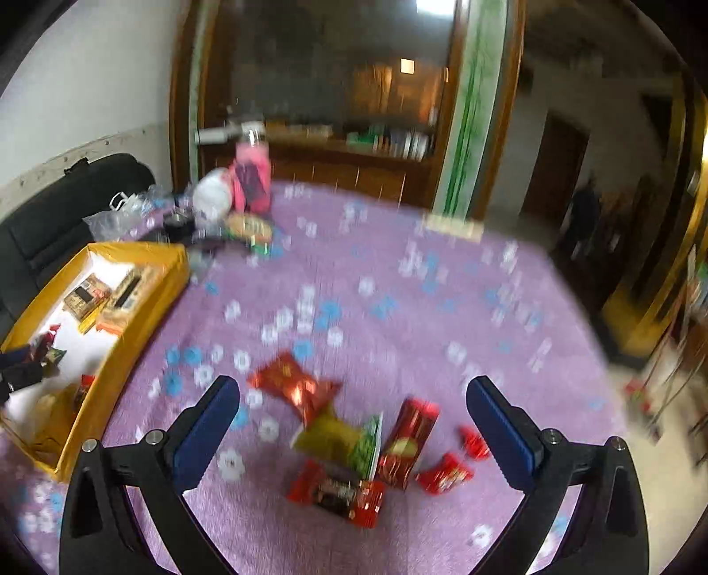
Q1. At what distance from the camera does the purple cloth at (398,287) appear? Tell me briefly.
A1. The purple cloth at (398,287) sits about 37.9 cm away.

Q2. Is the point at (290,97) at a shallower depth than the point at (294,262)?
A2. No

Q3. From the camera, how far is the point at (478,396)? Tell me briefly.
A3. About 9.2 cm.

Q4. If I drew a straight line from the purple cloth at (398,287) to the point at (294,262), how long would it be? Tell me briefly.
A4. Approximately 15.5 cm.

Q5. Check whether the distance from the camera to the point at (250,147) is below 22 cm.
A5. No

